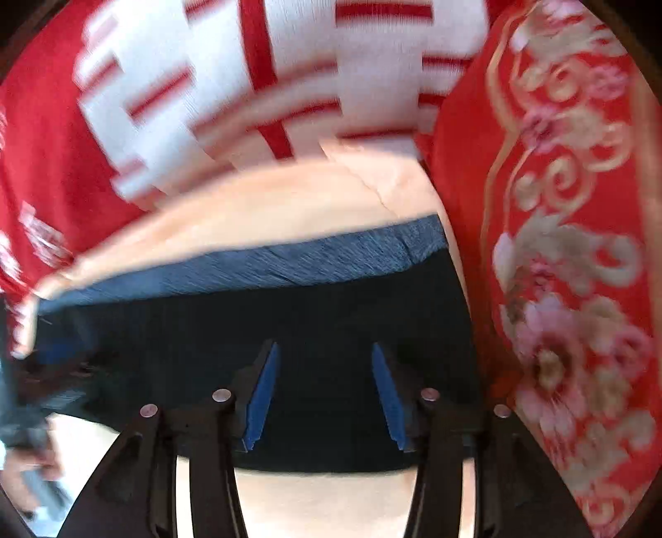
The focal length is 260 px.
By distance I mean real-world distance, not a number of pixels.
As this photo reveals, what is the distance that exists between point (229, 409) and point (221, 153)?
0.214 meters

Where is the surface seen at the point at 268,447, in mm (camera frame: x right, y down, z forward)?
(-37, 107, 135)

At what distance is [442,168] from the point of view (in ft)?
0.498

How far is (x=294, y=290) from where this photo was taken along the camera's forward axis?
16.6cm

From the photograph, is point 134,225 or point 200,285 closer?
point 200,285

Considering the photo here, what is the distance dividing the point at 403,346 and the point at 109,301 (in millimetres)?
309

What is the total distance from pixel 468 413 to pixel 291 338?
0.113 m

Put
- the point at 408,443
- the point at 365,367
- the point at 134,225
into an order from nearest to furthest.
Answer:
1. the point at 408,443
2. the point at 365,367
3. the point at 134,225

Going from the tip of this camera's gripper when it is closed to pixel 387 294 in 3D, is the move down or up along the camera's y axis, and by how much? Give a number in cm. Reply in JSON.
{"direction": "up", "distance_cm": 2.9}

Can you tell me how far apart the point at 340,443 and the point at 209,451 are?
0.097m

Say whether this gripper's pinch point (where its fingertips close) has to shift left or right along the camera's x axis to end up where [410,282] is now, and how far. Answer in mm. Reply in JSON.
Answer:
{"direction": "right", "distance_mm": 51}

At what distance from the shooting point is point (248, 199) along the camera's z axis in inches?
8.05

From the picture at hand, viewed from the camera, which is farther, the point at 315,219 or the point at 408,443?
the point at 315,219

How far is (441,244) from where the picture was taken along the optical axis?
0.499 feet

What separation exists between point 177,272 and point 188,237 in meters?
0.046

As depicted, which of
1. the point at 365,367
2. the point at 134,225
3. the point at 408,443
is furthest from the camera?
the point at 134,225

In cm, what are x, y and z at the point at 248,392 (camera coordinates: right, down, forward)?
(-2.6, 3.8, 7.8)

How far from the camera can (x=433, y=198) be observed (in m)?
0.163

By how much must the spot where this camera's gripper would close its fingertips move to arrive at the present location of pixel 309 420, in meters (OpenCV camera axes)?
(-0.011, 0.044, 0.003)

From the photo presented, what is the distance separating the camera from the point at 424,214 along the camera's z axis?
0.160m

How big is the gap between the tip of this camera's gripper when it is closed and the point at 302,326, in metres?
0.032

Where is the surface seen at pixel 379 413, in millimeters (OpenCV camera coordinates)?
(30, 73, 125)

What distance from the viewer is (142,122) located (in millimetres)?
139

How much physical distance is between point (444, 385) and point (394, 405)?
55 mm

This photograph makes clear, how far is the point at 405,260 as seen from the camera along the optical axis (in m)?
0.157

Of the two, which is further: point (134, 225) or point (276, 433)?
point (134, 225)

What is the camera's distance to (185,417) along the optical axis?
0.204 ft
